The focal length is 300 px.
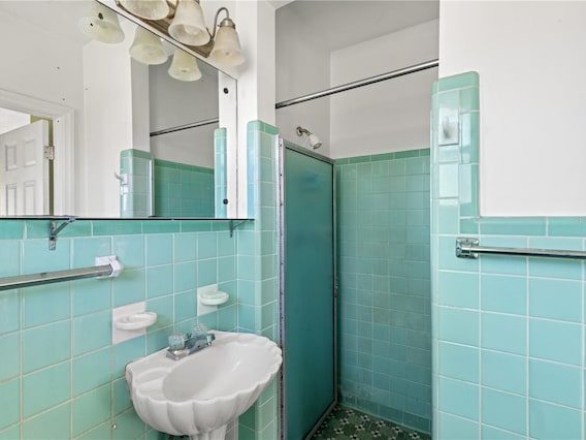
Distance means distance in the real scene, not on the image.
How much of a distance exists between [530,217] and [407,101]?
1.42 m

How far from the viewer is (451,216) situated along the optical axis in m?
1.06

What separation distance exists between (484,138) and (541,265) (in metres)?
0.44

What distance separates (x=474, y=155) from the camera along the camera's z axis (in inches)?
40.4

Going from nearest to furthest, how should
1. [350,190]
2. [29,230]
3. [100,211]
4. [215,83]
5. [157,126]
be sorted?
[29,230] < [100,211] < [157,126] < [215,83] < [350,190]

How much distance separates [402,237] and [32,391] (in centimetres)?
199

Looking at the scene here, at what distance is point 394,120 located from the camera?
2153 mm

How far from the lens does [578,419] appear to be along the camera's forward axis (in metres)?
0.92

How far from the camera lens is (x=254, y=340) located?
1238 mm

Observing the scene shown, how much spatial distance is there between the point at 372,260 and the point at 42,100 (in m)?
1.99

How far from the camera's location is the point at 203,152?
1358 millimetres

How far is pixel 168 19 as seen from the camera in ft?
3.69

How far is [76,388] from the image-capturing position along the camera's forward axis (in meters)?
0.83

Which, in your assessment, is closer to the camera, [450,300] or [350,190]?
[450,300]

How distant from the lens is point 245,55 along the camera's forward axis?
57.0 inches

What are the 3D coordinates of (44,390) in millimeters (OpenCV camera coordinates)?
(-665, 457, 770)

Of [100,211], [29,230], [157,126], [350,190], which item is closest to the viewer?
[29,230]

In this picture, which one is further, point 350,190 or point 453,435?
point 350,190

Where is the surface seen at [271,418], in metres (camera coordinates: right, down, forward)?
(-0.11, 1.00, 1.49)

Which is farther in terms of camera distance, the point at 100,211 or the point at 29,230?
the point at 100,211

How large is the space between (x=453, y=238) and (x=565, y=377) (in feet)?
1.67

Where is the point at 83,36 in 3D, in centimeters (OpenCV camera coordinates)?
(-66, -57, 90)

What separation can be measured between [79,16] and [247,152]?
2.48 ft
